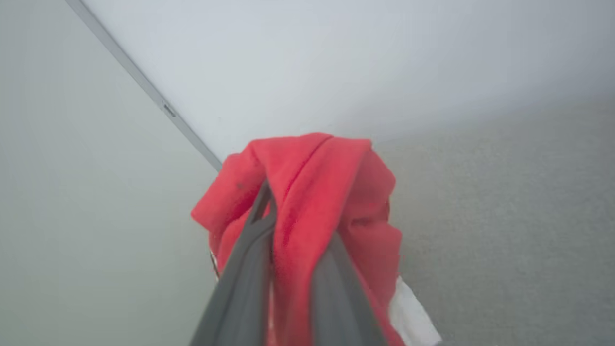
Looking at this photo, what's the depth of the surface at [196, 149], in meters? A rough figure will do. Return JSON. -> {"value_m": 0.65}
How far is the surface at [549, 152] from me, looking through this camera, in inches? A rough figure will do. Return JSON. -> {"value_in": 12}
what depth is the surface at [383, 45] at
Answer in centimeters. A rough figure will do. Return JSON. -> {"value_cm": 44}
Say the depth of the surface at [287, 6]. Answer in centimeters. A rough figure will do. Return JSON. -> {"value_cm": 42}
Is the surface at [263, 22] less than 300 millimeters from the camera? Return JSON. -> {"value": false}
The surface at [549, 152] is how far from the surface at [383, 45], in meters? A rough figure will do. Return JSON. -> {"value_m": 0.28}
